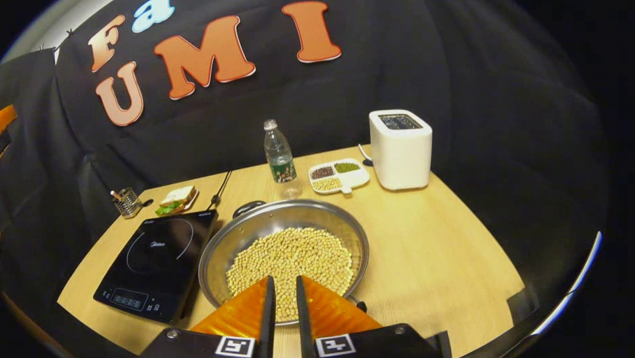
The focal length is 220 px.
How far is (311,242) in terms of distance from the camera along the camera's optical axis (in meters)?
0.340

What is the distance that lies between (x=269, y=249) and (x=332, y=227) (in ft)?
0.359

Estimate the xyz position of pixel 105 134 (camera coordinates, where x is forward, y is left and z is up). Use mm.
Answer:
(614, 881, 255)

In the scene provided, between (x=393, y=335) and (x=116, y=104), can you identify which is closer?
(x=393, y=335)

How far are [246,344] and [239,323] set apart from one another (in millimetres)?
24

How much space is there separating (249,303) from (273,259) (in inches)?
9.37

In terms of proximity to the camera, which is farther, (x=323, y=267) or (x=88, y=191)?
(x=88, y=191)

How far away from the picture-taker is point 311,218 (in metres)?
0.372

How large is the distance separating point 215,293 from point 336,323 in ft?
0.799

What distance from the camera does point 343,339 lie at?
6.1 cm

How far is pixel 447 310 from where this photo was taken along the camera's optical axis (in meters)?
0.196

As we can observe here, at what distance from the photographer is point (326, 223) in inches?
14.13

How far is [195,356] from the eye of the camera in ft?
0.139

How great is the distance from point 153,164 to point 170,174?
93 millimetres

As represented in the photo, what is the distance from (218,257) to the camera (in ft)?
1.016

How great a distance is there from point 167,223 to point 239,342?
0.493m

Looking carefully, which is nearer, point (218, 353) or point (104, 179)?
point (218, 353)

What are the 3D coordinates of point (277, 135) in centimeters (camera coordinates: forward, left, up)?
(45.2, 8.1, 10.4)

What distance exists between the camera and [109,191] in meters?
0.703

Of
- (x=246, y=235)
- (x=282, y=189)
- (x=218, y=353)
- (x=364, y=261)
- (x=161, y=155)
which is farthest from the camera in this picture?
(x=161, y=155)

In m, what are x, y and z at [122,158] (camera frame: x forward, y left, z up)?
(0.692, 0.828, 0.131)

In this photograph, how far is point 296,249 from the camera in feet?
1.092

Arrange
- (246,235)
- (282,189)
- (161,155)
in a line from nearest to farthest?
(246,235) < (282,189) < (161,155)
